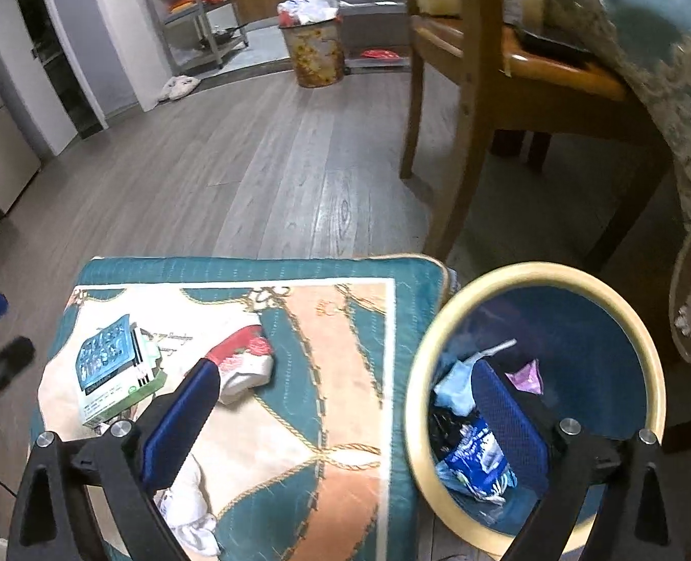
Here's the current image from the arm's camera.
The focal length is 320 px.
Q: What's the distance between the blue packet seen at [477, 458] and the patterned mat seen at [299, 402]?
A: approximately 0.237 metres
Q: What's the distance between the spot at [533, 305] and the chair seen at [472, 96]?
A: approximately 0.222 metres
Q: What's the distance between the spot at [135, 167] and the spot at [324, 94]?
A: approximately 0.816 metres
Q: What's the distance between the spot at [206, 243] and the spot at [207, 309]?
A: approximately 0.437 metres
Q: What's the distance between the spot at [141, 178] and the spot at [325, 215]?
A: approximately 0.785 metres
